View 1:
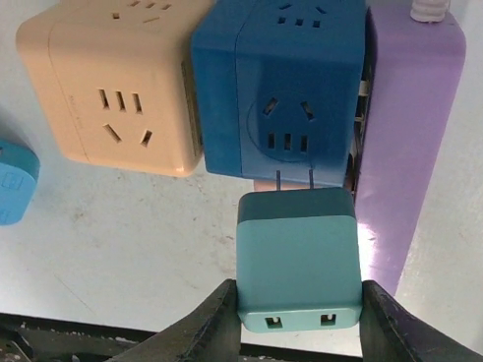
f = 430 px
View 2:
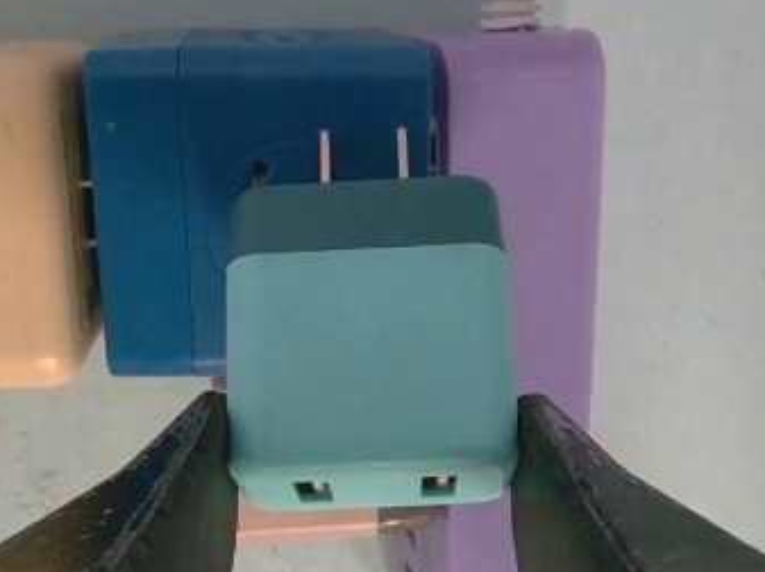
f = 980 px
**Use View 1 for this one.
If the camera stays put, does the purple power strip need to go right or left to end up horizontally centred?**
left

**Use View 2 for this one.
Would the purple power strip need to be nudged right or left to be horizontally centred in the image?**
left

